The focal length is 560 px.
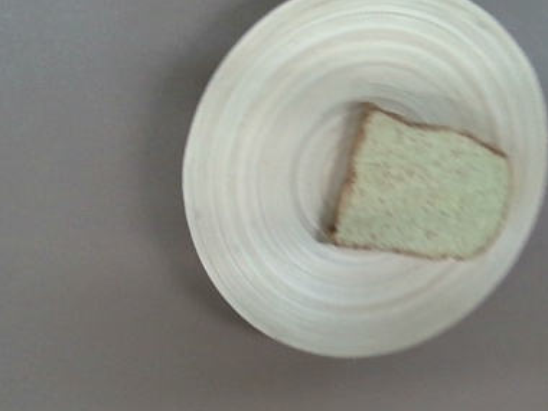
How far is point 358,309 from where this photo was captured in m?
0.48

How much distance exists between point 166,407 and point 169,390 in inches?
0.71

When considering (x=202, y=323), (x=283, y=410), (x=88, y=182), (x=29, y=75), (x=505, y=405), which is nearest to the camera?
(x=29, y=75)

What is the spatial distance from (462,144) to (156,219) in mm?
255

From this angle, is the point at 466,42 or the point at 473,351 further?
the point at 473,351

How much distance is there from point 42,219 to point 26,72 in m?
0.11

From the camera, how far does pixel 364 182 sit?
452mm

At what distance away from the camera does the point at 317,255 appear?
0.48 m

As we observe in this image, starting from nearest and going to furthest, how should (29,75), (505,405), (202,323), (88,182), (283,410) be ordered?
1. (29,75)
2. (88,182)
3. (202,323)
4. (283,410)
5. (505,405)

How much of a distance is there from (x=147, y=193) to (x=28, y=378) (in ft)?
0.62

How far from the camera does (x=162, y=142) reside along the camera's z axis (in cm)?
44.5

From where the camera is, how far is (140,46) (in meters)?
0.42

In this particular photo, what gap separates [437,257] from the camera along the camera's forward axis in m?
0.47

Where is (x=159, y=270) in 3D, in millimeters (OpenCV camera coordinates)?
(-95, 55, 471)

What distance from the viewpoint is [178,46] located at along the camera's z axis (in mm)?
429

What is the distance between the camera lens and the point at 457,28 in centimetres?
42.5

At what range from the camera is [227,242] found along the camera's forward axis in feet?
1.45

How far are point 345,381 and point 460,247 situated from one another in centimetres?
17.7

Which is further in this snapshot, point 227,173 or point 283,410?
point 283,410

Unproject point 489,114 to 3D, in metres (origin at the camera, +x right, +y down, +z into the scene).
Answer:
(0.178, -0.075, 0.458)

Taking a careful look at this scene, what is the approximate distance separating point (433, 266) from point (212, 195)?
0.662 ft

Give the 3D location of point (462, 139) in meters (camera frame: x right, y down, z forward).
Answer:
(0.153, -0.053, 0.449)

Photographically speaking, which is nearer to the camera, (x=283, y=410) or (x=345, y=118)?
(x=345, y=118)
